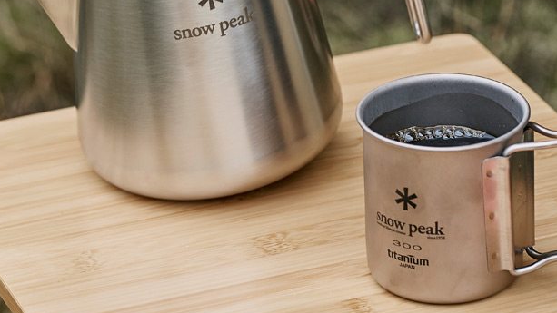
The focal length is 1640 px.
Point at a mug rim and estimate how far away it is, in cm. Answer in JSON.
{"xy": [442, 78], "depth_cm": 74.3}
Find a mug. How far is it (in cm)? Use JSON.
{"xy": [459, 187], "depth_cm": 68.7}
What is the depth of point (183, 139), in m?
0.765
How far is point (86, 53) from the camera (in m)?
0.785
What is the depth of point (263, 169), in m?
0.776
